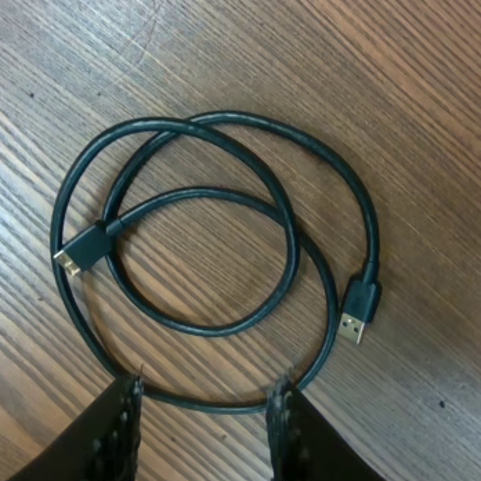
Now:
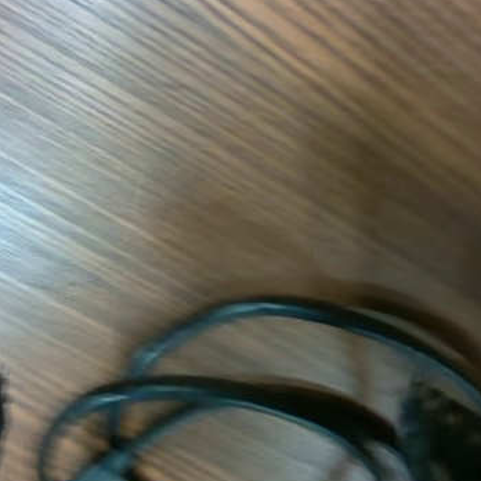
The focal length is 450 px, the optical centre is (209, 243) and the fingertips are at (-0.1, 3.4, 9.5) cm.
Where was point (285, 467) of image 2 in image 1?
[230, 260]
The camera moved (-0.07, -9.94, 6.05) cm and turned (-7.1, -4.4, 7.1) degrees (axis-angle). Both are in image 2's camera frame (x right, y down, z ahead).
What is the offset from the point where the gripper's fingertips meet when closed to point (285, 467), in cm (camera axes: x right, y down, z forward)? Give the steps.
In image 1: (230, 260)
Lens distortion: small
With the camera's turn undone = (230, 260) rotated by (7.1, 4.4, -7.1) degrees = (263, 199)
Shift in y = 199 - 467 = -268 px
Pixels from centre = 199 - 243 = -44 px
Depth = (focal length · move down - pixels from centre · move ahead) / shift = (450 · (-9.94) - (-44) · 6.05) / (-268) = (-4473 - (-266.2)) / (-268) = -4206.8 / (-268) = 15.7 cm
Right of the camera = (x - centre x) · depth / focal length = (285 - 209) · 15.7 / 450 = 2.7 cm
Down from the camera = (y - centre y) · depth / focal length = (467 - 243) · 15.7 / 450 = 7.8 cm
From the fingertips = (right, down, depth) - fingertips = (2.7, 7.8, 15.7) - (-0.1, 3.4, 9.5) = (2.8, 4.4, 6.2) cm
If I closed now, would that point be between the fingertips? no
